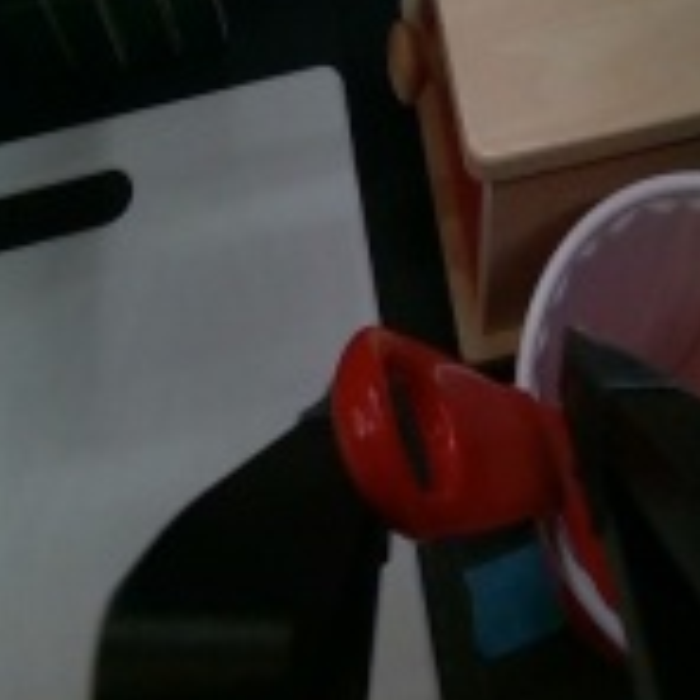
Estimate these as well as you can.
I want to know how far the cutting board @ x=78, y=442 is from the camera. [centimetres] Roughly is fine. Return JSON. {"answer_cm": 30}
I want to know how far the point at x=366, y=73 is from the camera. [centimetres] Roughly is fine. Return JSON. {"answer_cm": 36}
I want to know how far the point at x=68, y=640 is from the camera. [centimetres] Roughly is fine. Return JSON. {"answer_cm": 27}
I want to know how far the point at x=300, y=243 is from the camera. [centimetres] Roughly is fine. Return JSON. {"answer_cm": 32}
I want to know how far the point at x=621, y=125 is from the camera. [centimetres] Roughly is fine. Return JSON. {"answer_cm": 19}
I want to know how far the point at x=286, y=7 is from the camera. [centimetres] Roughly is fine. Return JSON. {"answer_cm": 38}
